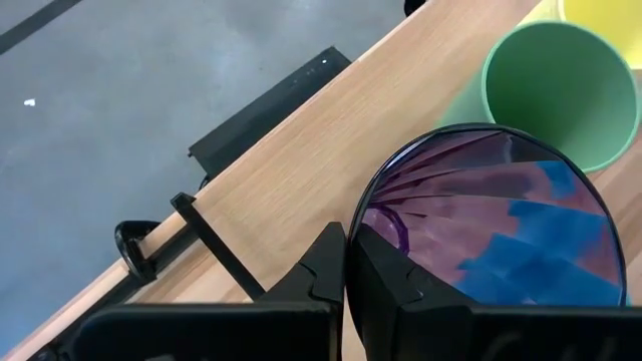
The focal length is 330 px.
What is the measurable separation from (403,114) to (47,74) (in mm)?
1485

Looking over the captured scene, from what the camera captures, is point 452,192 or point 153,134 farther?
point 153,134

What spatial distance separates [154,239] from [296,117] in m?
0.24

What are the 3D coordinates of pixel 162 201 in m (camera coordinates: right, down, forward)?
(-0.583, 0.065, 1.169)

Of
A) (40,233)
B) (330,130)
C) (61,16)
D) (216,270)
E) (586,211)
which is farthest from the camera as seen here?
(61,16)

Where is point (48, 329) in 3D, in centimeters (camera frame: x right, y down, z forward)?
(-32.7, 17.5, 38.4)

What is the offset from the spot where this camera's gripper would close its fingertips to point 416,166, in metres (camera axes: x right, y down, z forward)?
(0.027, -0.025, 0.018)

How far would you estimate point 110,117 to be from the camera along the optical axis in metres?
1.20

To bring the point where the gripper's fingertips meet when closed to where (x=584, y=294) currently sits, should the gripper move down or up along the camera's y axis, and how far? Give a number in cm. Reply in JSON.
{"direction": "down", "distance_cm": 2.3}

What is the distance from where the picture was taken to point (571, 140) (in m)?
0.20

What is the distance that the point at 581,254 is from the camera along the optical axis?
4.89 inches

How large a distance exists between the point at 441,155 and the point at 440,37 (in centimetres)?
22.8

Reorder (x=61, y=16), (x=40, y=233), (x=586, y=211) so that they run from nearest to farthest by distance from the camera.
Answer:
(x=586, y=211) < (x=40, y=233) < (x=61, y=16)

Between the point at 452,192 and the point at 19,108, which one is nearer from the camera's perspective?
the point at 452,192

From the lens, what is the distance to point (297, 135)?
281 millimetres

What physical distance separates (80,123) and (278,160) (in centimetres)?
127.2

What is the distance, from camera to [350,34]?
1288mm

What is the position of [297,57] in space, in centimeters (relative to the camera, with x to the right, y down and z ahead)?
(-10.0, -49.0, 126.5)

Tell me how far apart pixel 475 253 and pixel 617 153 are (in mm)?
102

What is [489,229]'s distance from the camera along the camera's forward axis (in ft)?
0.44

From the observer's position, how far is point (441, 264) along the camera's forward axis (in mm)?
134

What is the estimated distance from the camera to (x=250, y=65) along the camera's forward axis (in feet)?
4.11

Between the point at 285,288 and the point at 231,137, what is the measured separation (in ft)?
2.49

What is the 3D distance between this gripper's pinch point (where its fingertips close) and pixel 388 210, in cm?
2.9

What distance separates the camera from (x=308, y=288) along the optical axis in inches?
2.46

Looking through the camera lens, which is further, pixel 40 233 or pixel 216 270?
pixel 40 233

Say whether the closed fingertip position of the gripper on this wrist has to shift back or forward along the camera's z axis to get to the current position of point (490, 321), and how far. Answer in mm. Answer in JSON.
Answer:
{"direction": "back", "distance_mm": 75}
